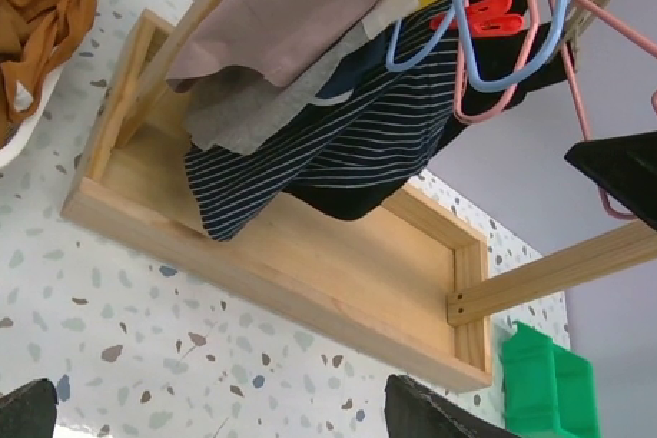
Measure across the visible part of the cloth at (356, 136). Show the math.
Actual size ≈ 21.5 cm
Opposite edges: (197, 202), (451, 97)
Apparent size = √((451 − 197)² + (202 − 97)²) = 275 px
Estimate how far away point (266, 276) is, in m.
0.56
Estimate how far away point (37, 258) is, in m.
0.48
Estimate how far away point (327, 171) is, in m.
0.43
